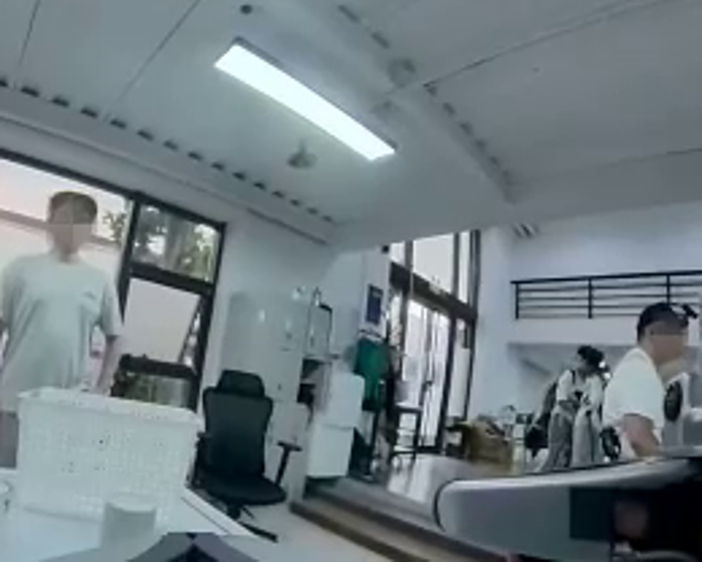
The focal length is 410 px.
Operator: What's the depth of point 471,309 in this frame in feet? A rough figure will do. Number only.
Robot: 24
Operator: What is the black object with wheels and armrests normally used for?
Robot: It is normally used for sitting on, often while working at a desk.
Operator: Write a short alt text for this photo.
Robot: A tilted view of a bright indoor workspace with a few people, an office chair and a long ceiling light.
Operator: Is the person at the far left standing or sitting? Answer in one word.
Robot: Standing
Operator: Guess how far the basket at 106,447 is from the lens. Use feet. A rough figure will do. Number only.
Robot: 2
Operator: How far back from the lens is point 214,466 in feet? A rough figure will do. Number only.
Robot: 8
